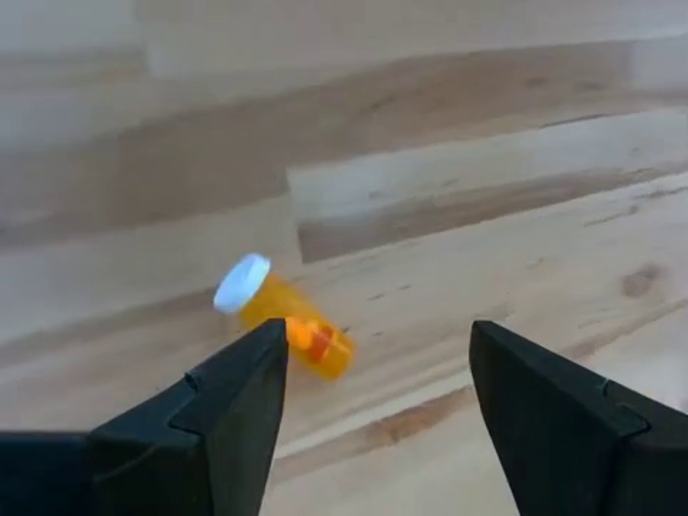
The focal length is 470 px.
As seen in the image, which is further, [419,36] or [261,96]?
[419,36]

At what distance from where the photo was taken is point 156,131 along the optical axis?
0.621 ft

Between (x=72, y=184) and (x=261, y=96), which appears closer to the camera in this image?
(x=72, y=184)

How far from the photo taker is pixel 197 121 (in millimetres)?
194

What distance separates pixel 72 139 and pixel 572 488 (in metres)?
0.194

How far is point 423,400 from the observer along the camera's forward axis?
250 millimetres

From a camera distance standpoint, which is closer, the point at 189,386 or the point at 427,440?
the point at 189,386

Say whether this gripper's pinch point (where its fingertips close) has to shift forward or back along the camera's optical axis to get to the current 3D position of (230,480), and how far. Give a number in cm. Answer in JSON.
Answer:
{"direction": "back", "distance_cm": 4.4}

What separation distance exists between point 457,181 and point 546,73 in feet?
0.277

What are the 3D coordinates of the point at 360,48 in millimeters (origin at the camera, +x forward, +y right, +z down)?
(218, 8, -98)

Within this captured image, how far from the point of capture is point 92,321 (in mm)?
188

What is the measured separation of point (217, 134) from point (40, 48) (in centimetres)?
6.9

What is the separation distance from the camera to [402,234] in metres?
0.235

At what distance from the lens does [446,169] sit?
241mm

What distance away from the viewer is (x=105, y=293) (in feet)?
0.618

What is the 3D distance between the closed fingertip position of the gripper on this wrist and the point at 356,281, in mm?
120

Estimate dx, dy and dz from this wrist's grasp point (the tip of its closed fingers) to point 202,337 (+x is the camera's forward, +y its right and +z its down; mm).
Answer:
(95, -73, 15)

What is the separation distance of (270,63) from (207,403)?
0.571 ft

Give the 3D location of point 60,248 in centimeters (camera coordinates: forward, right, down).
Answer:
(18.1, -11.1, -0.4)

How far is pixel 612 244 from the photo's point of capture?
0.959 feet

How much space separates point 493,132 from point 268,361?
0.210 metres

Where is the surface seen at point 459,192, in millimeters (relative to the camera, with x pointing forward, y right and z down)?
(246, 61, -34)

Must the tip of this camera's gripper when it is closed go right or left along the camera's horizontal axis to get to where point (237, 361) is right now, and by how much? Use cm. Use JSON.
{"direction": "left", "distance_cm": 2.9}

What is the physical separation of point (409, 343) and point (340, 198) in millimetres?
84

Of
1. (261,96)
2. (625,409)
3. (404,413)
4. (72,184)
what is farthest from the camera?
(404,413)

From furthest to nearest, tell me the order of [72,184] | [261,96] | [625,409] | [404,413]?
[404,413], [261,96], [72,184], [625,409]

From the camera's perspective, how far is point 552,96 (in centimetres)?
26.3
